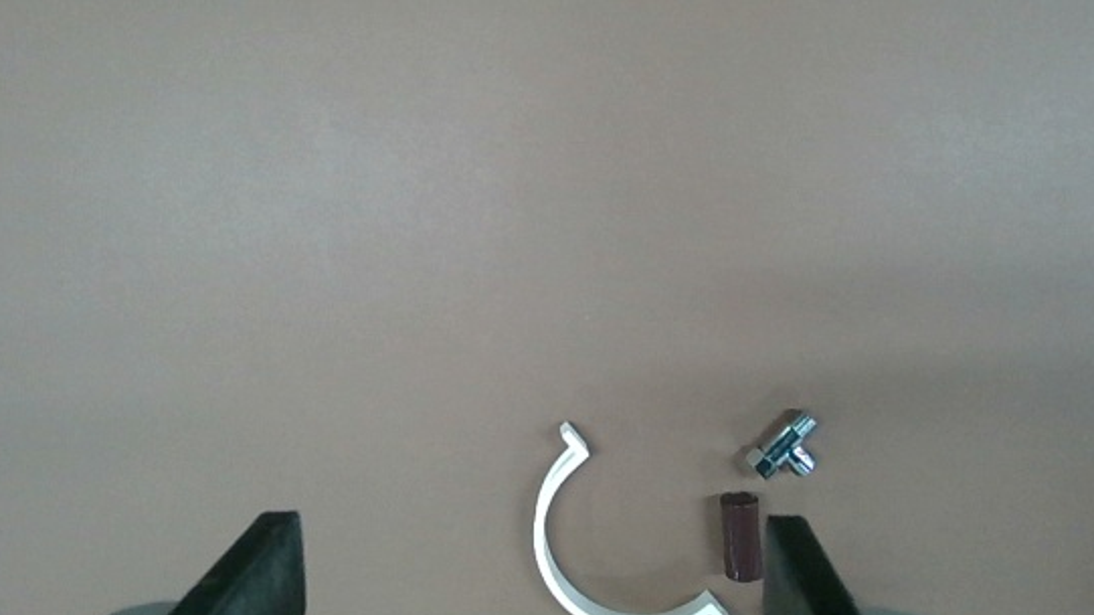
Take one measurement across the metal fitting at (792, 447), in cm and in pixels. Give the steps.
Actual span ≈ 5.7 cm
Edge pixels: (765, 477), (816, 422)
Apparent span = sqrt((816 - 765)^2 + (477 - 422)^2) = 75 px
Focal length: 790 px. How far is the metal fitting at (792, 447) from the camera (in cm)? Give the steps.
Depth = focal length * actual span / apparent span = 790 * 5.7 / 75 = 60.0 cm
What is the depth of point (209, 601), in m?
0.12
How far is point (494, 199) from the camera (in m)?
0.60
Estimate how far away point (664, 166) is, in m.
0.60
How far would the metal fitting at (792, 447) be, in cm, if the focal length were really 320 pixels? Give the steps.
Depth = focal length * actual span / apparent span = 320 * 5.7 / 75 = 24.3 cm
